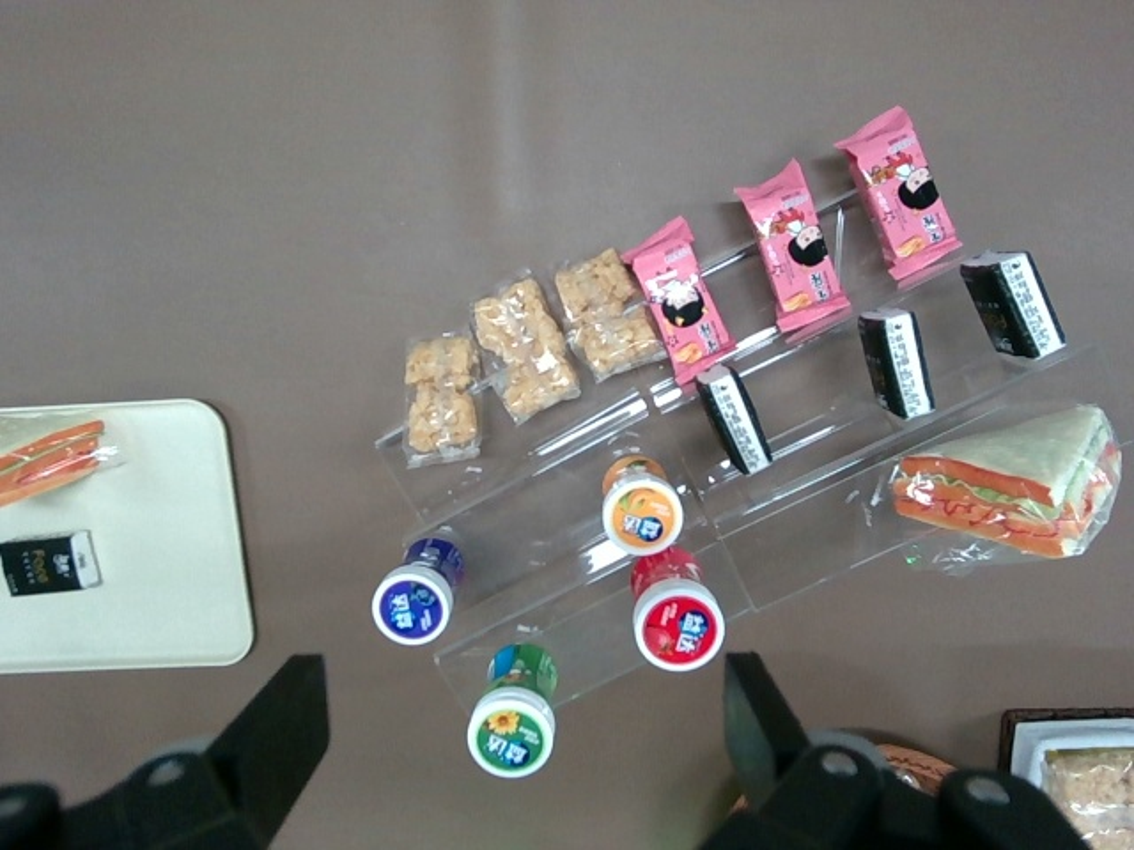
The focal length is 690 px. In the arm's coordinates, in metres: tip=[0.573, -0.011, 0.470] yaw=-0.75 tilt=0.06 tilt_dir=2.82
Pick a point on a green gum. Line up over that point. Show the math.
Green gum: at (512, 725)
Going straight down, the gripper lands at: (593, 404)
Gap right in the picture ≈ -0.047 m
Gap up in the picture ≈ -0.175 m
Picture right, in the arm's axes = (cos(yaw), sin(yaw)) = (cos(-0.75), sin(-0.75)) = (0.732, -0.682)
Picture up, in the arm's axes = (-sin(yaw), cos(yaw)) = (0.682, 0.732)
Move = gap right * picture right + gap up * picture up = -0.047 * (0.732, -0.682) + (-0.175) * (0.682, 0.732) = (-0.154, -0.096) m
Goal = tip + move = (0.573, -0.011) + (-0.154, -0.096) = (0.419, -0.107) m
Distance to move = sqrt((-0.154)^2 + (-0.096)^2) = 0.181 m
Already lined up (within 0.02 m)? 0.181 >= 0.02, so no
